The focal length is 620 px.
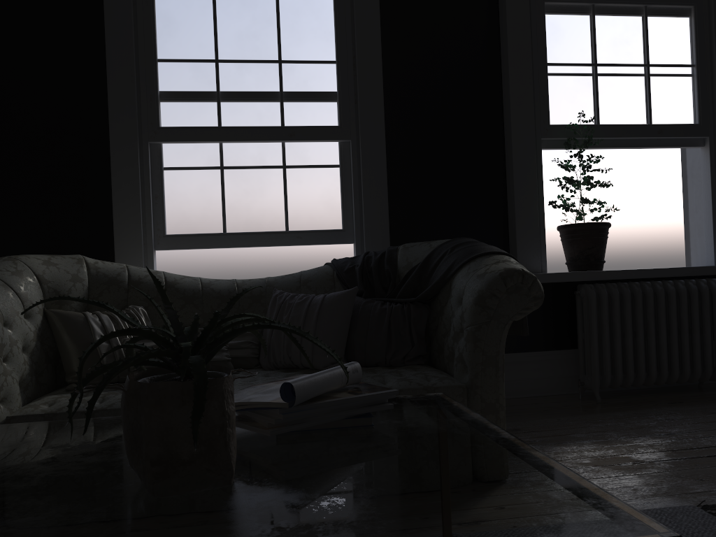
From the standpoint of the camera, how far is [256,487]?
3.50 feet

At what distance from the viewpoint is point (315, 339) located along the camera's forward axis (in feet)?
3.61

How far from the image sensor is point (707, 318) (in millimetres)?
4435

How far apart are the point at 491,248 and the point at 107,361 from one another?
2.04 meters

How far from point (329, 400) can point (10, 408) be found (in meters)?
1.90

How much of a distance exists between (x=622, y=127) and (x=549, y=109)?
577mm

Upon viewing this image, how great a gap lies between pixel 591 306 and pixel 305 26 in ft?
9.13

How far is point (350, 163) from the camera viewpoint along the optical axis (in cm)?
438

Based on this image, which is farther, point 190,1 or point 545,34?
point 545,34

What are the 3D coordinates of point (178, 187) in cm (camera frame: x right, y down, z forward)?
(-122, -64, 423)

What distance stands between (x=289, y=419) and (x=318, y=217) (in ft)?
10.2

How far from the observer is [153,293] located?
3561 millimetres

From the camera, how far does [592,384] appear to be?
14.2 feet

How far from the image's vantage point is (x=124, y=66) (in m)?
4.08

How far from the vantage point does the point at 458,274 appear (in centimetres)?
322

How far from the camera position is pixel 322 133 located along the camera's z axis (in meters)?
4.30

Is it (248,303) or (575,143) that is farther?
(575,143)

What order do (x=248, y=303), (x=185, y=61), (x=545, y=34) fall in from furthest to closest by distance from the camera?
1. (x=545, y=34)
2. (x=185, y=61)
3. (x=248, y=303)

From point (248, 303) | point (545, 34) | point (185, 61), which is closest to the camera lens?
point (248, 303)

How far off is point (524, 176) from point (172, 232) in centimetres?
252

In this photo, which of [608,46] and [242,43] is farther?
[608,46]

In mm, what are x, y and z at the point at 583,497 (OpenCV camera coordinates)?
(346, 333, 952)

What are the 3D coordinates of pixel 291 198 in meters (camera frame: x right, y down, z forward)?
(-0.46, -0.58, 4.35)
